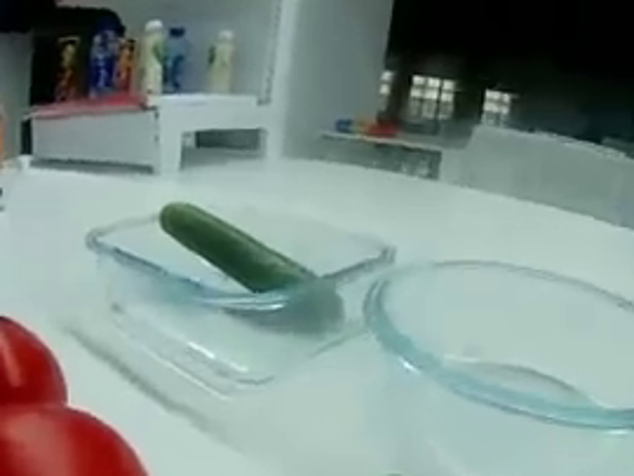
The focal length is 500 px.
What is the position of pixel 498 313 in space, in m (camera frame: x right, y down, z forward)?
(0.111, 0.044, 0.285)

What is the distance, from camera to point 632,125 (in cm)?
292.0

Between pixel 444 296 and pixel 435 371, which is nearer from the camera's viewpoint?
pixel 435 371

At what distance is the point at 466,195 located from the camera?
99.2cm

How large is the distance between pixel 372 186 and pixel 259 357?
0.719 m

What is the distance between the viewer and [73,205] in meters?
0.731

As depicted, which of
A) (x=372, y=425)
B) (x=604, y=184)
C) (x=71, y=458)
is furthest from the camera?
(x=604, y=184)

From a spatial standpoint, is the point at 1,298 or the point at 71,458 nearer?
the point at 71,458

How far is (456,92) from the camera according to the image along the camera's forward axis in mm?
3541

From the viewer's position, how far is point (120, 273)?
0.956ft

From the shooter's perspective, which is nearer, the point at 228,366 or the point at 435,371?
the point at 435,371

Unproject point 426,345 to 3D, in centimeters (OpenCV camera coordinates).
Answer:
(6.3, 6.2, 27.6)

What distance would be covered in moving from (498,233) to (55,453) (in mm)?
660

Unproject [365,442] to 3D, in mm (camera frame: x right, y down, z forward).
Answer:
(21, 95, 217)

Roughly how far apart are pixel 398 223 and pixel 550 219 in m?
0.375

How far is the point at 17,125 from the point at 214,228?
6822 mm

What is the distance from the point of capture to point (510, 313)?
28.4 centimetres

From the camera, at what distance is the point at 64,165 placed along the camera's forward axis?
1243 millimetres

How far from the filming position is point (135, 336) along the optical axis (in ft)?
1.023

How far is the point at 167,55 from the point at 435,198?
912mm

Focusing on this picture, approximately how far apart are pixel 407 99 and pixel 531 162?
282.8 cm

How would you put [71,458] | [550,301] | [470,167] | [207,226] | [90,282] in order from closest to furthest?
[71,458]
[550,301]
[207,226]
[90,282]
[470,167]

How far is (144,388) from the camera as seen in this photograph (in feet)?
0.833
